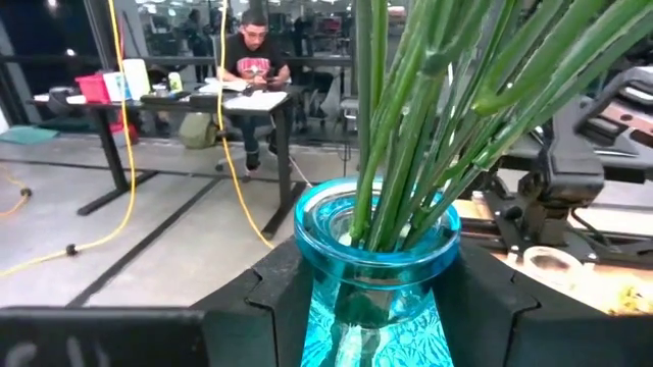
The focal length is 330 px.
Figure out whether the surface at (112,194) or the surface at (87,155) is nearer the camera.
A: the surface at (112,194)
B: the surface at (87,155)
A
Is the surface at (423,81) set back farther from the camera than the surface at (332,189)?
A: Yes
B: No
B
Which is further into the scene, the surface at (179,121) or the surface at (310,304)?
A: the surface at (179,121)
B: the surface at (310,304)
A
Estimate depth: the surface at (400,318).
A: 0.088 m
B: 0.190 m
A
